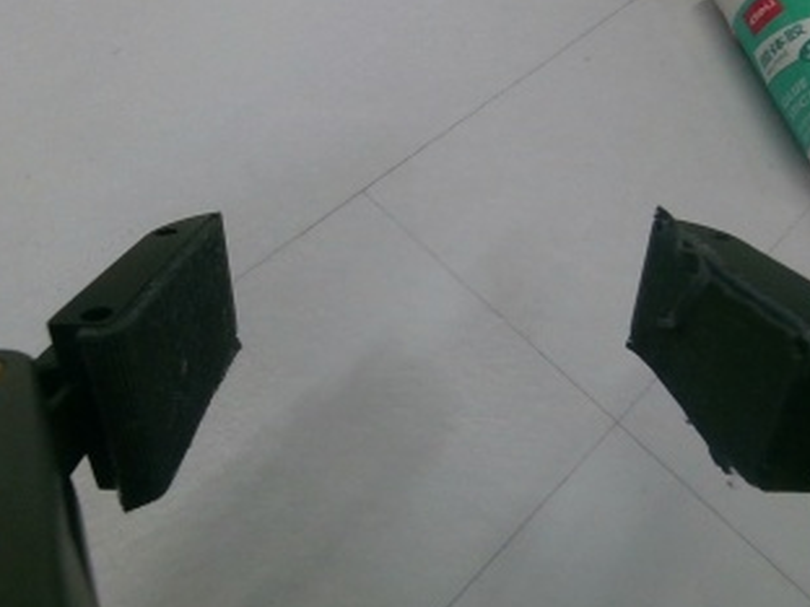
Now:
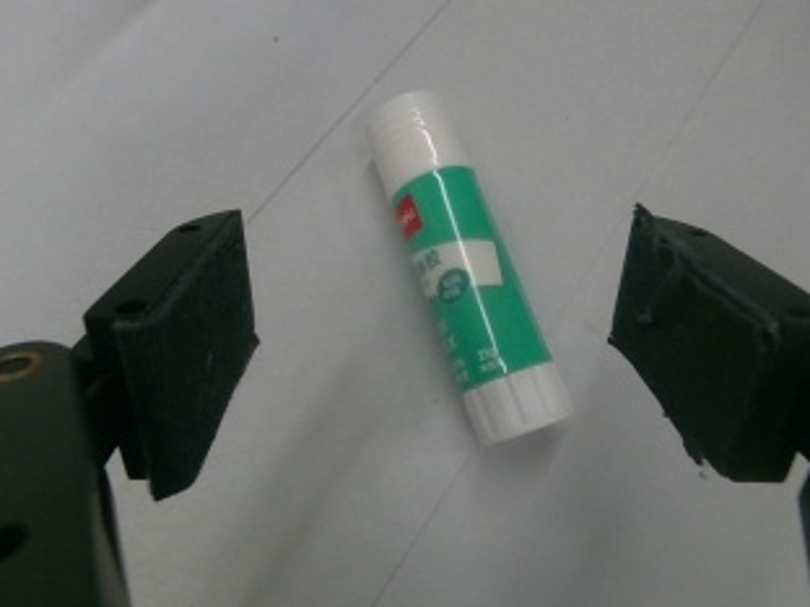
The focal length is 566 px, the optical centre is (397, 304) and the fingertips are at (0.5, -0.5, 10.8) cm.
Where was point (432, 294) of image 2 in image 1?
[790, 62]
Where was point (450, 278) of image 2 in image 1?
out of view
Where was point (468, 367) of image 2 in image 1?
out of view
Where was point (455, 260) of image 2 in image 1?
out of view
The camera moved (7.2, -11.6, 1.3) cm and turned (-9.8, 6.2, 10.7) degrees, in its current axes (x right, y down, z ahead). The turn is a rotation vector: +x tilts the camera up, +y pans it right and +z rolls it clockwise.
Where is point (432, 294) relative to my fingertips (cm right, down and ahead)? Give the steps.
Match in image 1: (790, 62)
Lens distortion: small
With the camera's turn undone = (790, 62) rotated by (9.8, -6.2, -10.7) degrees = (679, -110)
Parallax in y = -110 − 294 = -404 px
Pixels from centre = -110 − 304 = -414 px
Depth = (focal length × move down − pixels from centre × move ahead) / parallax = (566 × (-11.6) − (-414) × 1.3) / (-404) = (-6565.6 − (-538.2)) / (-404) = -6027.4 / (-404) = 14.9 cm
Right of the camera = (x − centre x) × depth / focal length = (432 − 397) × 14.9 / 566 = 0.9 cm
Down from the camera = (y − centre y) × depth / focal length = (294 − 304) × 14.9 / 566 = -0.3 cm
Offset = (right, down, depth) − fingertips = (0.9, -0.3, 14.9) − (0.5, -0.5, 10.8) = (0.4, 0.2, 4.1) cm
Between the fingers? no
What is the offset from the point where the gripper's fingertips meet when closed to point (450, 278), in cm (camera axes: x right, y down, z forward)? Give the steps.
Match in image 1: out of view, so can't triangulate
Depth ≈ 14.3 cm
Right of the camera = (x − centre x) × depth / focal length = (450 − 397) × 14.3 / 566 = 1.3 cm
Down from the camera = (y − centre y) × depth / focal length = (278 − 304) × 14.3 / 566 = -0.7 cm
Offset = (right, down, depth) − fingertips = (1.3, -0.7, 14.3) − (0.5, -0.5, 10.8) = (0.8, -0.2, 3.5) cm
Between the fingers? no
